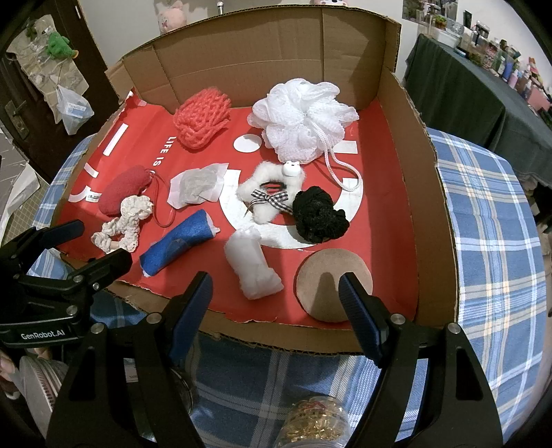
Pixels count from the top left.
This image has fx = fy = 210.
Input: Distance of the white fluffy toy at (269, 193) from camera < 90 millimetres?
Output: No
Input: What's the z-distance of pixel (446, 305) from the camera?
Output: 72 millimetres
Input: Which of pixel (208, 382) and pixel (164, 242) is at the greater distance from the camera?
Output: Pixel (164, 242)
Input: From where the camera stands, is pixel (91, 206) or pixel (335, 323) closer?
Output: Pixel (335, 323)
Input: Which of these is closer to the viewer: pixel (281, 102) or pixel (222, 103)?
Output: Pixel (281, 102)
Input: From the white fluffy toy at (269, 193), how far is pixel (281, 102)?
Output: 85 millimetres
